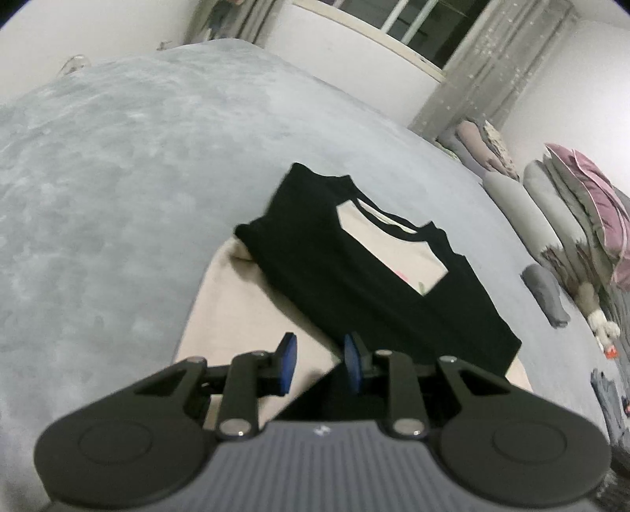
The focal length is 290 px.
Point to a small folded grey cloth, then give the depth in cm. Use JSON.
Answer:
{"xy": [545, 294], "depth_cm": 53.7}

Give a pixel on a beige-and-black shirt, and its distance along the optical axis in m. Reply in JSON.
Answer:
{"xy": [354, 276], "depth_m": 0.239}

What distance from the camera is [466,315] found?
30.3 cm

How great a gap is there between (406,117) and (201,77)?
2.08m

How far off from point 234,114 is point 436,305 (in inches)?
15.37

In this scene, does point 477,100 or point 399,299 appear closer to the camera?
point 399,299

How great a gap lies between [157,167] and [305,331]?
0.20m

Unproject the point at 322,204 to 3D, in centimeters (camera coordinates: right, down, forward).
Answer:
(0.0, -6.8, 29.4)

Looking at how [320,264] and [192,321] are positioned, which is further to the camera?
[320,264]

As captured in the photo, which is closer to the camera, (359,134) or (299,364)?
(299,364)

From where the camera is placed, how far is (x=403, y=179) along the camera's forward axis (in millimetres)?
565

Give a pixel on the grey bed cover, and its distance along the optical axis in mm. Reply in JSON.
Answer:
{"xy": [118, 177], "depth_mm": 195}

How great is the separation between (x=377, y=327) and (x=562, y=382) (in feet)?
1.44

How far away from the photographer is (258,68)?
73.0cm

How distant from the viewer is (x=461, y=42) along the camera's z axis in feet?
5.41

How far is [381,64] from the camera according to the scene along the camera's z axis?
5.887ft

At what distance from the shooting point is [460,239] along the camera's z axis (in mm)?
503

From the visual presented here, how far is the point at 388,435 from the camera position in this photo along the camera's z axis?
0.185 feet

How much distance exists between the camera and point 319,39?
1669 mm

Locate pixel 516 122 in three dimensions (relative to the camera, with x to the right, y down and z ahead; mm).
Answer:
(1643, -1259, 1829)
